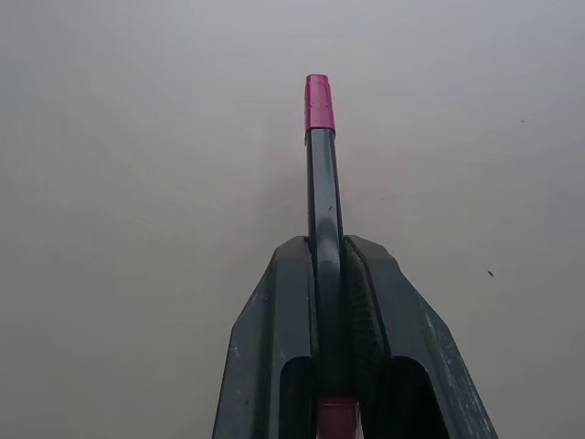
### nearer the camera? the marker at (323,211) or pixel (375,390)
pixel (375,390)

### What distance separates the marker at (323,211) from pixel (436,348)? Round it.
about 4 centimeters

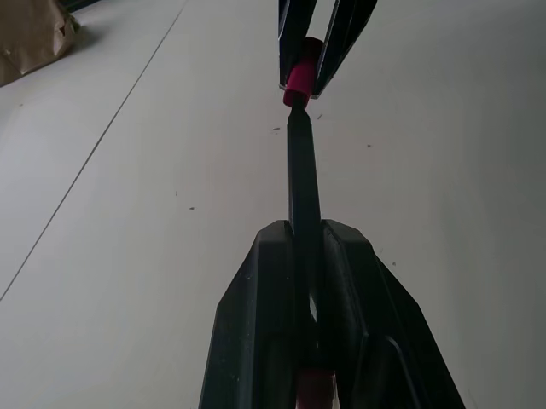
### nearer the camera? pixel (299,67) or pixel (111,134)
pixel (299,67)

### What distance separates the marker at (304,179) from pixel (285,75)? Round it.
about 5 centimeters

